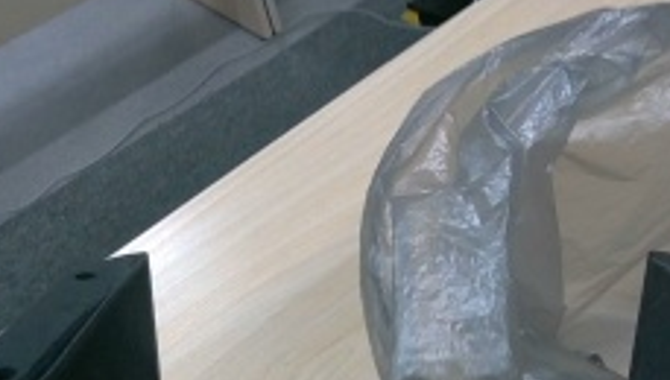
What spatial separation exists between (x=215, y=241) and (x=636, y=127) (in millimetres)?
274

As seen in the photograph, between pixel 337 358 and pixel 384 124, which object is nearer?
pixel 337 358

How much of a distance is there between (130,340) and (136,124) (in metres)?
1.680

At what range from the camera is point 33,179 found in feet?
5.271

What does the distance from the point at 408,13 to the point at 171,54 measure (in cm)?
69.2

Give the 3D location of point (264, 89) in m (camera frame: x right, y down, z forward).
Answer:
(-0.179, -0.255, 1.662)

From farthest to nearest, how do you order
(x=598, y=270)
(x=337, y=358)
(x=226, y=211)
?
(x=226, y=211)
(x=337, y=358)
(x=598, y=270)

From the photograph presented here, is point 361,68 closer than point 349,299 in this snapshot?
No

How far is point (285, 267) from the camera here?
14.48 inches

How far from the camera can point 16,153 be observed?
5.605 ft

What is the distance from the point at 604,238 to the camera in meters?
0.195

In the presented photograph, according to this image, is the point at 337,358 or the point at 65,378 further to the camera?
the point at 337,358

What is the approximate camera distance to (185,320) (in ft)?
1.167

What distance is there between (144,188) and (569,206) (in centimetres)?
140.0

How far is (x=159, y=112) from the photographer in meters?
1.699

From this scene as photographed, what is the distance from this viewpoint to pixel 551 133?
0.556ft

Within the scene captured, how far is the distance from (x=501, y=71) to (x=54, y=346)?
14.1 centimetres

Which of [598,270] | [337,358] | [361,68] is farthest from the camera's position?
[361,68]

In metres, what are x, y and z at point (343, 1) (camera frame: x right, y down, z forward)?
(0.026, -0.536, 1.873)

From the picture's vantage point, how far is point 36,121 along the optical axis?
179.5 cm

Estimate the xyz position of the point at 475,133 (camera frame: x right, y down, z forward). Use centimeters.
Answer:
(3.6, -1.4, 16.5)

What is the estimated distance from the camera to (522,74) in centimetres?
17.6

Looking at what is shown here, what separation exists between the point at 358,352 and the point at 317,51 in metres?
1.480
